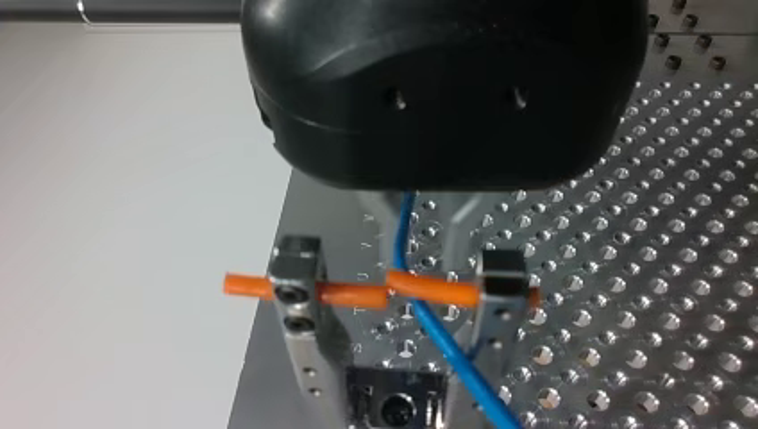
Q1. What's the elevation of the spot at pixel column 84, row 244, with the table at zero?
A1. 0.0 cm

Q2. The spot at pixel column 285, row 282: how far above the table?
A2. 16.7 cm

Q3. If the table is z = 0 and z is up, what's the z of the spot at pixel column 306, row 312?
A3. 16.0 cm

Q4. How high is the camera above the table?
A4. 21.9 cm

